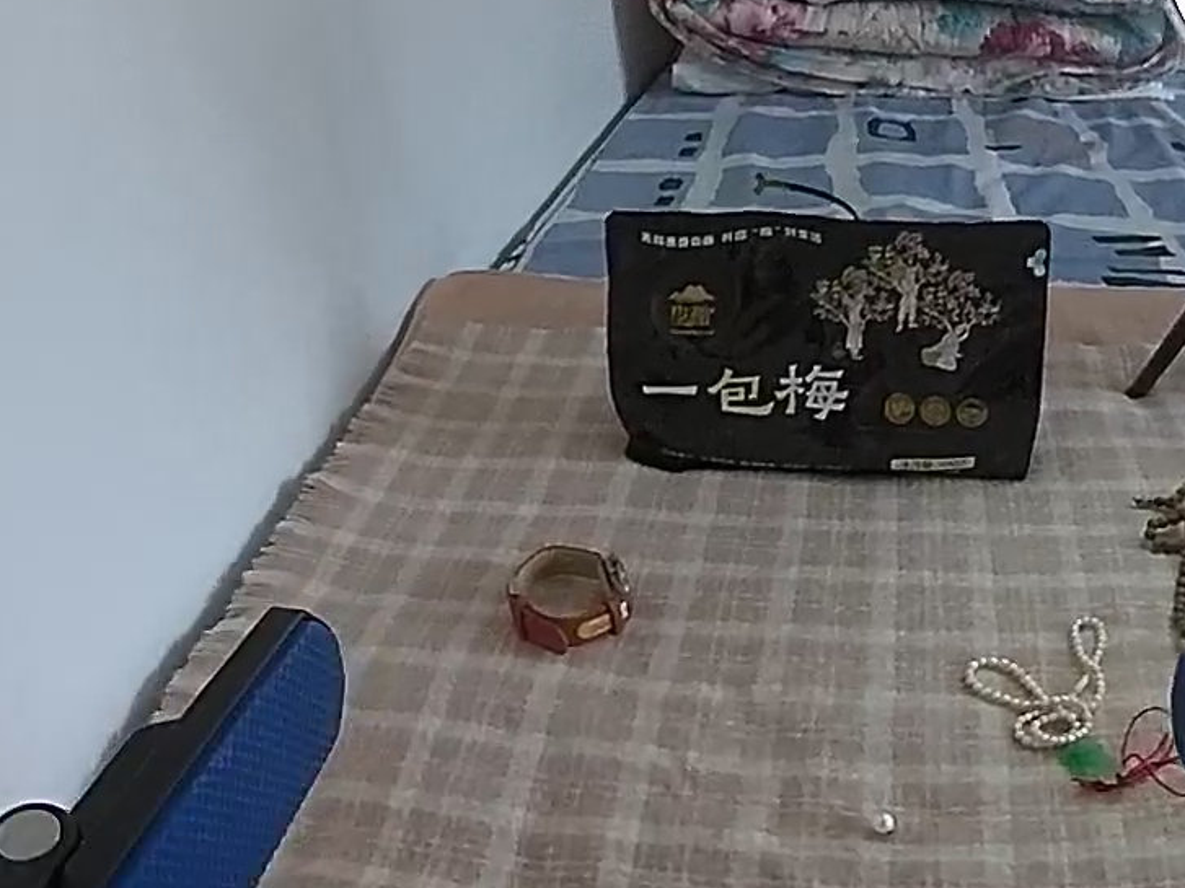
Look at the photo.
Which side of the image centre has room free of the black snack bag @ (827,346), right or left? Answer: left
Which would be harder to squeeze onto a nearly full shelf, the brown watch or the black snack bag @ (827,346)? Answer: the black snack bag
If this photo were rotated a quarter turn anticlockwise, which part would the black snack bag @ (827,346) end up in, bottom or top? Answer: top
